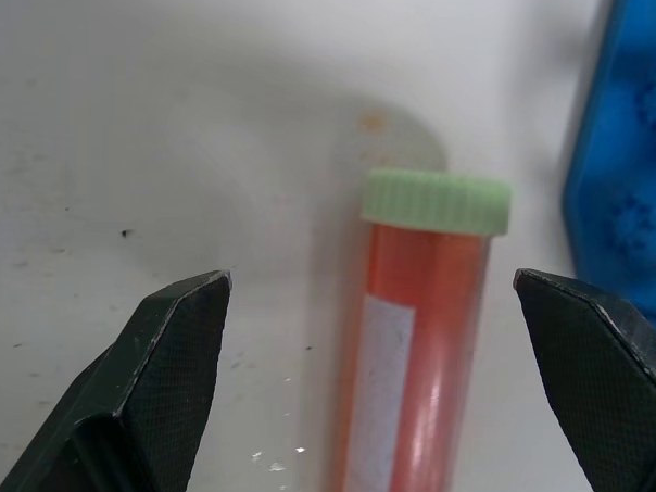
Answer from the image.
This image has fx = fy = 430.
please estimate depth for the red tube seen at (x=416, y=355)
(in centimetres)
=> about 10.2 cm
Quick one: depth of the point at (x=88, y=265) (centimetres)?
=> about 10.2 cm
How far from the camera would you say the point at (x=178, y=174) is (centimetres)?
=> about 10.4 cm
